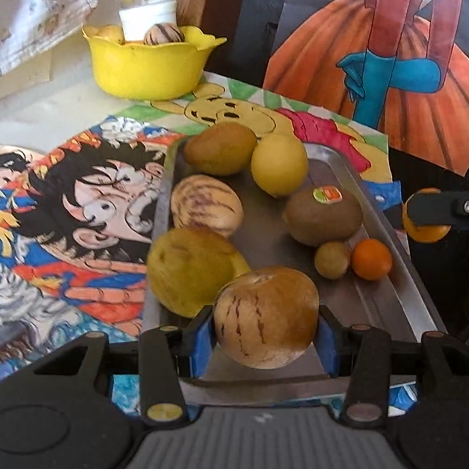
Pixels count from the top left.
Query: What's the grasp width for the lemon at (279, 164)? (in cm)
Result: I'd put it at 5.3 cm.
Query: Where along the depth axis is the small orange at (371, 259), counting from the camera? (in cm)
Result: The depth is 25.1 cm.
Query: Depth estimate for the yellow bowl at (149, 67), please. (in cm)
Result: It's about 39.1 cm away.
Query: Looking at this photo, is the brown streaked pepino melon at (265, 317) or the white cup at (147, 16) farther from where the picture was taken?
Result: The white cup is deeper.
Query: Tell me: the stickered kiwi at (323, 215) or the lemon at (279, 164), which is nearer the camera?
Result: The stickered kiwi is closer to the camera.
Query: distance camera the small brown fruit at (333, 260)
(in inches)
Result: Roughly 9.6 in from the viewpoint.
